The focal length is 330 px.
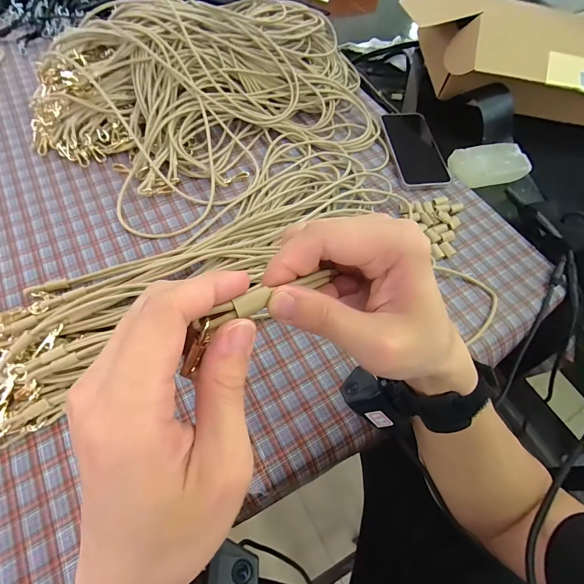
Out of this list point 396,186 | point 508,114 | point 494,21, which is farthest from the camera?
point 494,21

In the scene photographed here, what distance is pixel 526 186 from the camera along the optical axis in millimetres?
533

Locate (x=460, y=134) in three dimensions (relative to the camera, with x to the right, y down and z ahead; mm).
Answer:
(304, -284, 590)

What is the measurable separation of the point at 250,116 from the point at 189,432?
46.7cm

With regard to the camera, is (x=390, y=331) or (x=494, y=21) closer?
(x=390, y=331)

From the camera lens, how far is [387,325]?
0.161 metres

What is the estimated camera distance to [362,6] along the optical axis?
916 mm

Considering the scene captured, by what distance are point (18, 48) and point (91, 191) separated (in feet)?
1.291

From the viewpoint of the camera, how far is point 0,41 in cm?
57.9

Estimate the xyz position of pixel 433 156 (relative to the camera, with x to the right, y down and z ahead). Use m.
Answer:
(0.211, -0.203, 0.489)

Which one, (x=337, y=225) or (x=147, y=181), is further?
(x=147, y=181)

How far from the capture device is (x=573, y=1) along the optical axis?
0.633 metres

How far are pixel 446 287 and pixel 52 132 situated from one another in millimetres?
555

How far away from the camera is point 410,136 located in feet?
1.686

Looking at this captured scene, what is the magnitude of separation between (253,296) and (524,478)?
30.1 centimetres

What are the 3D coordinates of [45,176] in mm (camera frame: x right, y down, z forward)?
(-330, -155, 439)

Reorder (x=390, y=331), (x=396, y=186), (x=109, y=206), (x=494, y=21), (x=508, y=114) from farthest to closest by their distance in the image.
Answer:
(x=494, y=21) > (x=508, y=114) > (x=396, y=186) > (x=109, y=206) > (x=390, y=331)

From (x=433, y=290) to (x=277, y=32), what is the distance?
57.3 centimetres

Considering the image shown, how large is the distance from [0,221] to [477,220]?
1.992 ft

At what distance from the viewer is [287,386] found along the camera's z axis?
0.324m

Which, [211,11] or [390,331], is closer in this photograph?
[390,331]

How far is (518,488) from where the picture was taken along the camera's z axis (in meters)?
0.288

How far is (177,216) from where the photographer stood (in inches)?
16.47
